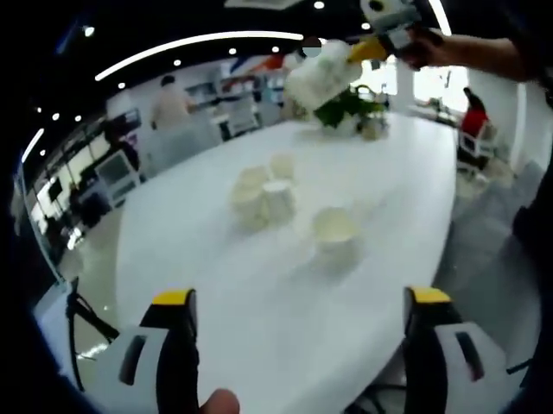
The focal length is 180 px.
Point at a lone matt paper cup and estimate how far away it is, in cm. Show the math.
Position in the image: (335, 233)
Edges: (314, 235), (358, 235)
Apparent size = 358 - 314 = 44 px
Real size ≈ 5.8 cm
Depth = focal length × real size / apparent size = 180 × 5.8 / 44 = 23.7 cm
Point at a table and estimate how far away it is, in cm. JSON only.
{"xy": [259, 293], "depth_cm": 26.4}
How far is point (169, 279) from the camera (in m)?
0.288
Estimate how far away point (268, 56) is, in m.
4.100
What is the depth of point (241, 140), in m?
1.062
